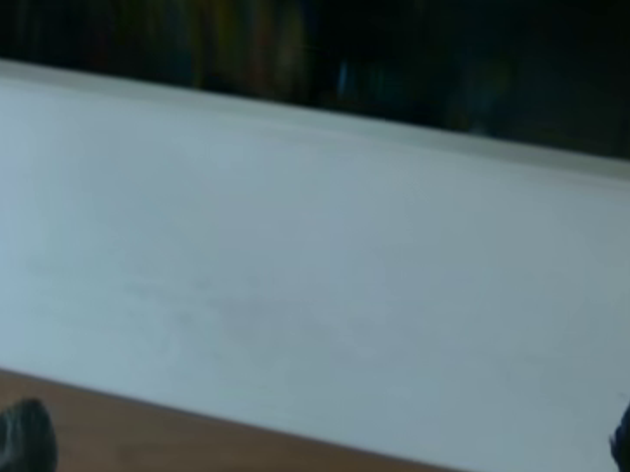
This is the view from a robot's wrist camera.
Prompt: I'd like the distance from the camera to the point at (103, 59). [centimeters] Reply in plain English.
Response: The camera sees the point at (103, 59) at a depth of 65.5cm.

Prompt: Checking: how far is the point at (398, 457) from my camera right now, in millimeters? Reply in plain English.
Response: Measured from the camera, the point at (398, 457) is 649mm away.

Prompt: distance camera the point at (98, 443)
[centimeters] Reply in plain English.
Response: In camera coordinates, the point at (98, 443) has a depth of 58.8cm.

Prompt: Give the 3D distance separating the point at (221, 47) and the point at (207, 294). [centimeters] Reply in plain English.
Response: The distance of the point at (221, 47) from the point at (207, 294) is about 28.1cm.

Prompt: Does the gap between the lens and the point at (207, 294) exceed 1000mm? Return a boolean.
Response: False

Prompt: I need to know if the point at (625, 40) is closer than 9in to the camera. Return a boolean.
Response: False

